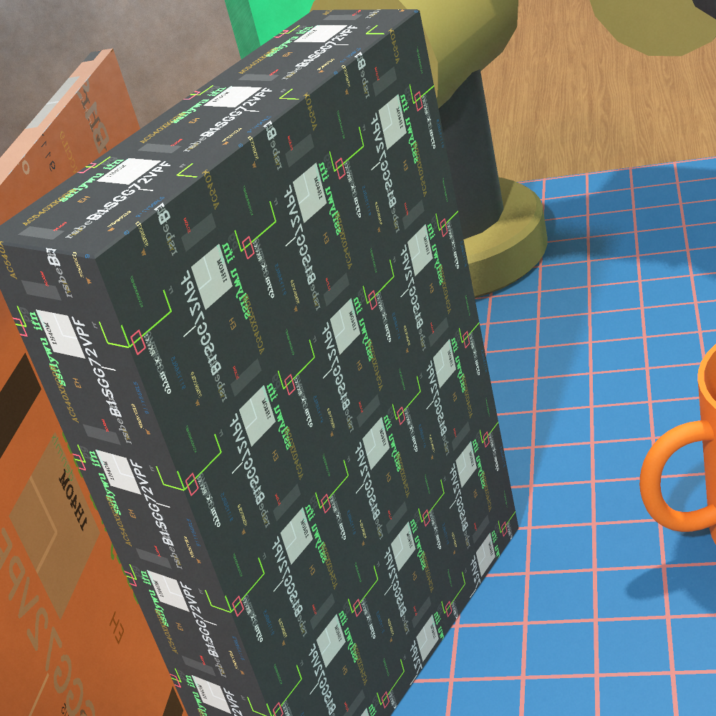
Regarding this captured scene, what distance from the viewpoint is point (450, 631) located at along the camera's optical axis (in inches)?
24.32

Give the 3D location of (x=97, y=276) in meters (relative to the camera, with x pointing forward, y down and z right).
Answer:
(0.384, -0.026, -0.082)

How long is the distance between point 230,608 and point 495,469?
0.211m

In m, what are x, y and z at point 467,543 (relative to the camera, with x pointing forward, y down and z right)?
(0.619, 0.094, 0.055)

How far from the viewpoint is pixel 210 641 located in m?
0.488

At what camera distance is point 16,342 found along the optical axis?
809 mm

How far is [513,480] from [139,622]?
385 millimetres

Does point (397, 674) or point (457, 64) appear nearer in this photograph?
point (397, 674)

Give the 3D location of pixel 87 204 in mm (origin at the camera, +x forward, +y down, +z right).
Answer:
(414, -52, -92)

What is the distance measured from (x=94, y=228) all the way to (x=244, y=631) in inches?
6.79

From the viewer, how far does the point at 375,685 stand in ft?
1.852

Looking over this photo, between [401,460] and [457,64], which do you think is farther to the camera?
[457,64]

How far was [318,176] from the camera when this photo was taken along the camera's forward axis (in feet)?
1.539

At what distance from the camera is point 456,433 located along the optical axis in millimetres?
592

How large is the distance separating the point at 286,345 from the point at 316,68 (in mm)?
109

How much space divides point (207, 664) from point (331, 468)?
9.5 centimetres

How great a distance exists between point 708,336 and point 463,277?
0.877 feet

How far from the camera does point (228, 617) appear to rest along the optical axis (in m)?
0.468

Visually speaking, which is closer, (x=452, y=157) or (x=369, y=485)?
(x=369, y=485)

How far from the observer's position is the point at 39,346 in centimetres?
42.9

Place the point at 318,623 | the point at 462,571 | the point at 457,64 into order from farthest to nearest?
the point at 457,64, the point at 462,571, the point at 318,623

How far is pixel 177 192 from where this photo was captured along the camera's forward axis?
40.7 centimetres

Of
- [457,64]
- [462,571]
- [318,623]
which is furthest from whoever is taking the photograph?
[457,64]
